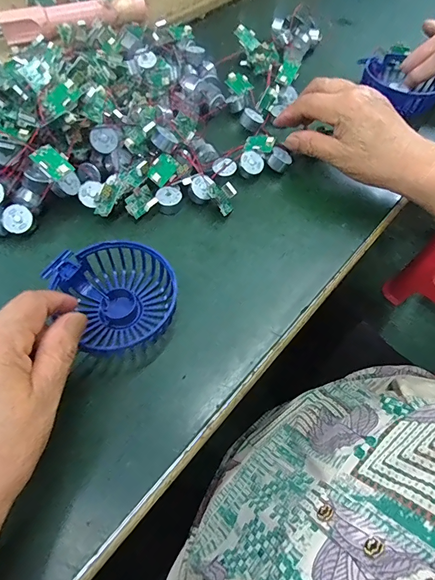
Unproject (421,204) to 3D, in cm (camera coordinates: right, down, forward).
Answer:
(17.8, -7.5, 32.1)

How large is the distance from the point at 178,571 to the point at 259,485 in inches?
5.13

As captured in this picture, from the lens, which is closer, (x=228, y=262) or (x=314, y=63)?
(x=228, y=262)

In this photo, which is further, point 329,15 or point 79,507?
point 329,15

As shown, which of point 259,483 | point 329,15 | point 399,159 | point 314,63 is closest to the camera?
point 399,159

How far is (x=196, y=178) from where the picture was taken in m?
0.34

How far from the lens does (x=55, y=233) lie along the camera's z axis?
13.23 inches

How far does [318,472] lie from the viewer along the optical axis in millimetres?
297

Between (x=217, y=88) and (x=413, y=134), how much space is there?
0.22 metres

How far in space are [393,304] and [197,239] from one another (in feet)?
3.03

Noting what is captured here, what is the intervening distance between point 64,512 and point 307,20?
0.59m

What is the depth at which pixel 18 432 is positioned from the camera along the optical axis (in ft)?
0.60

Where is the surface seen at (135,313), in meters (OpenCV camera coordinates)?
(-0.064, 0.018, 0.291)

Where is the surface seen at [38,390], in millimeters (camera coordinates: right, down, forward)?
(-94, 53, 195)

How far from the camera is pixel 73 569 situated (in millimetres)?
211

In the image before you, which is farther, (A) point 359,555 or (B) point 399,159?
(B) point 399,159

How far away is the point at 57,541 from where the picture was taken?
21.7cm

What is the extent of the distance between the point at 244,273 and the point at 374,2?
0.55 meters

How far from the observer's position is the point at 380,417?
31.3 centimetres

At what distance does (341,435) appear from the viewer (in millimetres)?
318

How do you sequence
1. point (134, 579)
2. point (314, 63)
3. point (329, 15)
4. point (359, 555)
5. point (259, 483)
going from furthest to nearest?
point (329, 15)
point (314, 63)
point (134, 579)
point (259, 483)
point (359, 555)

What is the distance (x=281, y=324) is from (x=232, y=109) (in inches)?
10.38

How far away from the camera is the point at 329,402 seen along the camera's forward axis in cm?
40.9
